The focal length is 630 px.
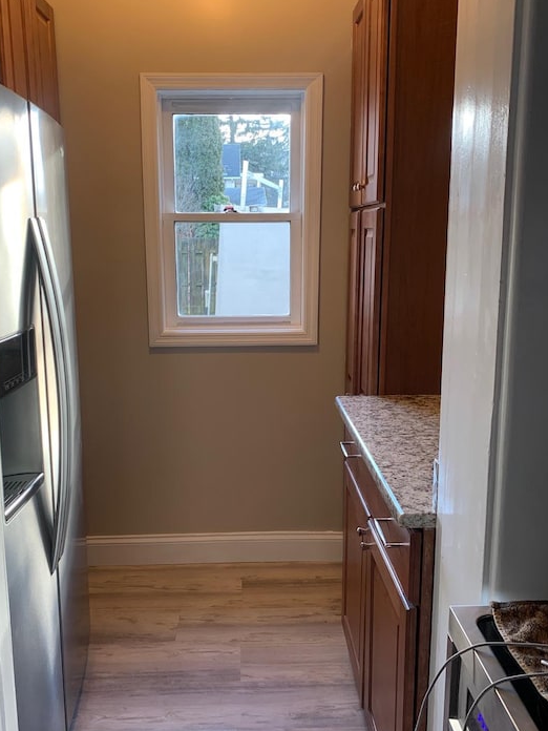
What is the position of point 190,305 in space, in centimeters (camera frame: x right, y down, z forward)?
(-39, -28, 294)

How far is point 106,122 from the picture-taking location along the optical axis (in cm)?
267

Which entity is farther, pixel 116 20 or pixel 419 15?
pixel 116 20

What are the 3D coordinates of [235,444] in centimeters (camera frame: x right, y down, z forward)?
(-18, 37, 299)

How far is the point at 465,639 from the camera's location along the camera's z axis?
3.17 ft

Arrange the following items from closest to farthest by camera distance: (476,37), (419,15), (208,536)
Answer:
(476,37), (419,15), (208,536)

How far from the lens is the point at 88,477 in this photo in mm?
2949

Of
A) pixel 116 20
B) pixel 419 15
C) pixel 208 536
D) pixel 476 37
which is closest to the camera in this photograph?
pixel 476 37

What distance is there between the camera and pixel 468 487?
3.73 feet

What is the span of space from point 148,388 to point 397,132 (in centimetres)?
156

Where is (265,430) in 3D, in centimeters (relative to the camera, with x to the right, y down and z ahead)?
(-4, 30, 298)

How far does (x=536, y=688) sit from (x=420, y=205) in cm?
154

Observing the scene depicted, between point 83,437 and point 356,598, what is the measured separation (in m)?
1.48

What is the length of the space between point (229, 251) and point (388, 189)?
1.03m

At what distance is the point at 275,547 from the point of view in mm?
3093

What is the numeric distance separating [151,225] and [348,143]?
0.93 meters

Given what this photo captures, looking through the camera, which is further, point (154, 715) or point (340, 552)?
point (340, 552)

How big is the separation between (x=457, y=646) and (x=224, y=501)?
2103 mm

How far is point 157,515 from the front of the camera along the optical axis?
3.02m

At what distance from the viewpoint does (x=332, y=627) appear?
2587mm

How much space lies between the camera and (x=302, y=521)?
121 inches

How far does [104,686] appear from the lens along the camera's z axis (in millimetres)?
2243

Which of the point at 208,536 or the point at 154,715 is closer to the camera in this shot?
the point at 154,715
